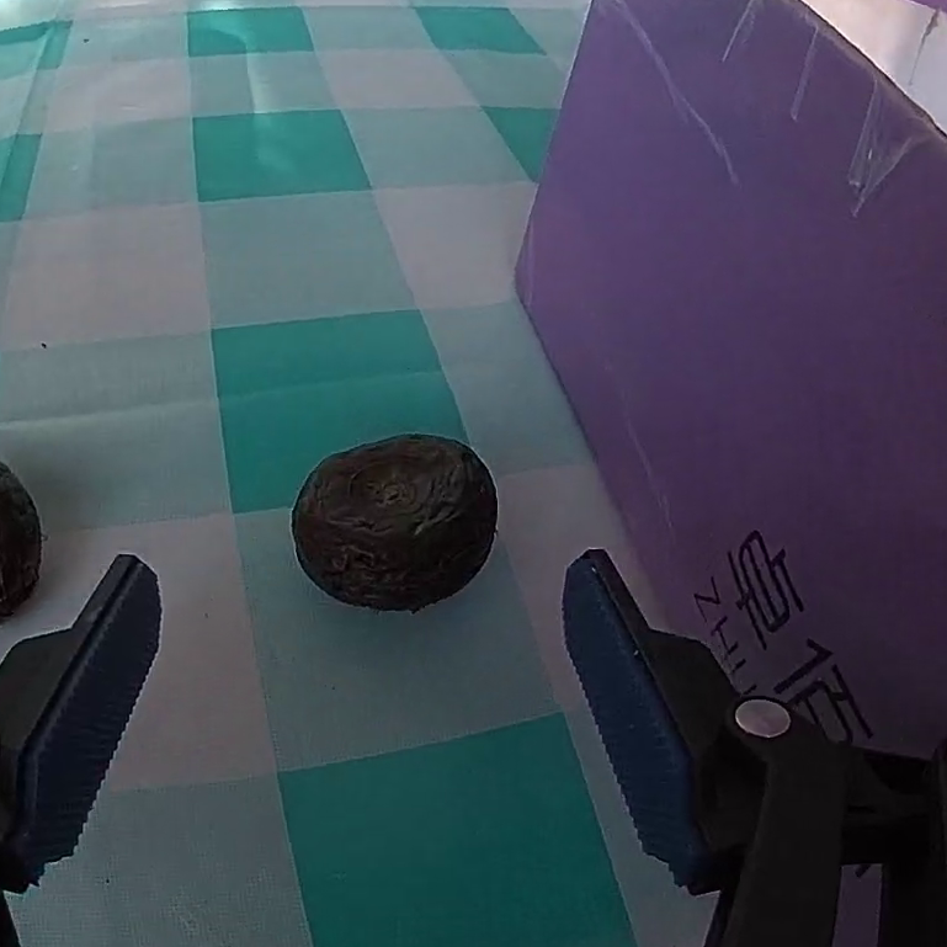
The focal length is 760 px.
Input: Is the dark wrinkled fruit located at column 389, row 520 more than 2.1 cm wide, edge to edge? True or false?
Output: true
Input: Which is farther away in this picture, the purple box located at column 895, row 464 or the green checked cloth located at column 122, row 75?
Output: the green checked cloth
